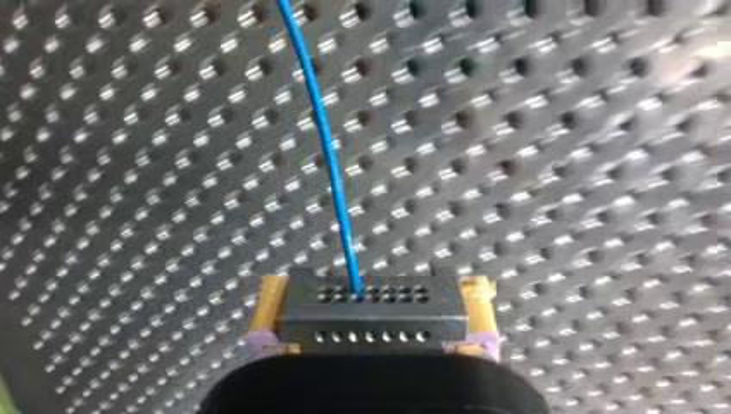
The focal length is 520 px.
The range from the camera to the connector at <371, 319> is 4.3 in.
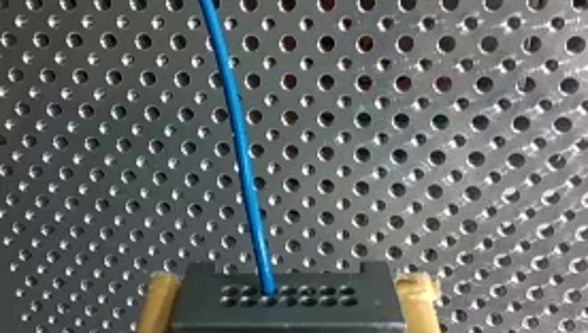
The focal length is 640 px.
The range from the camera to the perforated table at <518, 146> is 13.4 in.
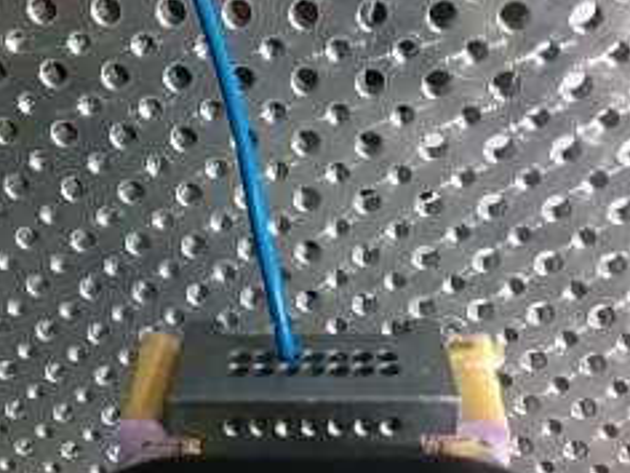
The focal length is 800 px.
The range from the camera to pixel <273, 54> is 9.7 in.
